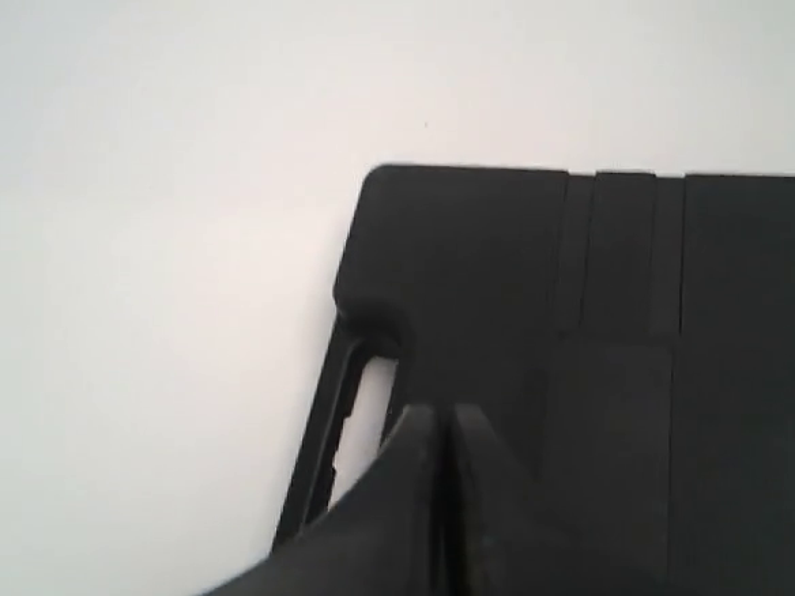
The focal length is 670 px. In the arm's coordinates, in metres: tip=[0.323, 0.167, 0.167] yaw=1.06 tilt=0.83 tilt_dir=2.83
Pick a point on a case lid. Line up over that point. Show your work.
Case lid: at (599, 312)
Where the gripper would land: (518, 569)
Gap right in the picture ≈ 0.041 m
Gap up in the picture ≈ 0.095 m
Picture right, in the arm's axes = (cos(yaw), sin(yaw)) = (cos(1.06), sin(1.06)) = (0.489, 0.872)
Picture up, in the arm's axes = (-sin(yaw), cos(yaw)) = (-0.872, 0.489)
Move = gap right × picture right + gap up × picture up = 0.041 × (0.489, 0.872) + 0.095 × (-0.872, 0.489) = (-0.063, 0.082) m
New position = tip + move = (0.323, 0.167) + (-0.063, 0.082) = (0.260, 0.249) m
Length of the move = √((-0.063)² + 0.082²) = 0.103 m
Already lined up (within 0.02 m)? 0.103 ≥ 0.02, so no
